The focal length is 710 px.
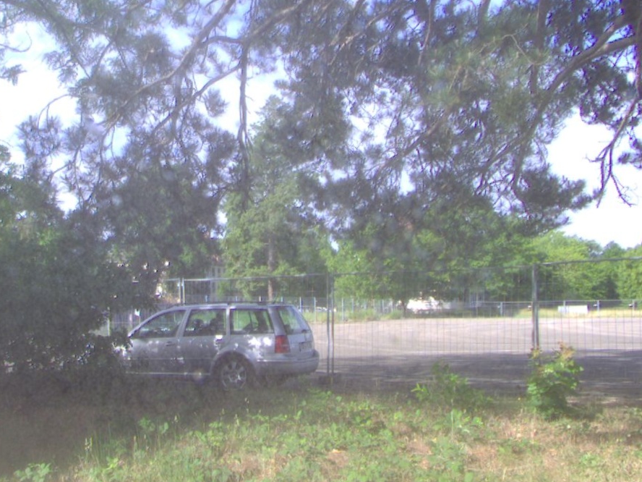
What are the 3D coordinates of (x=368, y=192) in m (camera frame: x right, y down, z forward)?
(0.73, -0.76, 12.33)

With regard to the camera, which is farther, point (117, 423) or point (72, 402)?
point (72, 402)

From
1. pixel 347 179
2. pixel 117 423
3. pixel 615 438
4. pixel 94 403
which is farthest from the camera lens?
pixel 347 179

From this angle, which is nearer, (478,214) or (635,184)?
(635,184)

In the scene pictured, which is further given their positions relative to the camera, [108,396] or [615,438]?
[108,396]

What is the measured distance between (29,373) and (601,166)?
812 cm

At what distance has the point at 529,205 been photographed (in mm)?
12003

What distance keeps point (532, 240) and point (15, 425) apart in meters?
9.25

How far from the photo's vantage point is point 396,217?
12.4m

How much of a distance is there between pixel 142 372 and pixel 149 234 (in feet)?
8.54

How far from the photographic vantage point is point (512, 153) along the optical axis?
11.7 metres

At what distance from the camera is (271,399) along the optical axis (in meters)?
9.59

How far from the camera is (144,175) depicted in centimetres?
852

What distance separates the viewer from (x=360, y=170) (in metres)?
13.5

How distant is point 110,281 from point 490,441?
470 centimetres

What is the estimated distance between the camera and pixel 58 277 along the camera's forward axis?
8.47 m

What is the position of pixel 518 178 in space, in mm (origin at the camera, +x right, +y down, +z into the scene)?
(2965, -897, 11979)

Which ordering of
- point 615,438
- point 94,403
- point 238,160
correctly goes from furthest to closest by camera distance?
point 238,160 > point 94,403 > point 615,438

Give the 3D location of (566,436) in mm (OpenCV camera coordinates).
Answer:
(2207, 1737, 6983)

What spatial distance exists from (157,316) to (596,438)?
7210 mm

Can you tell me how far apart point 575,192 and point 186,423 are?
7350 millimetres

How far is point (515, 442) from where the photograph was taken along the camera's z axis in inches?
236

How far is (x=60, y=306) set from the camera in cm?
766
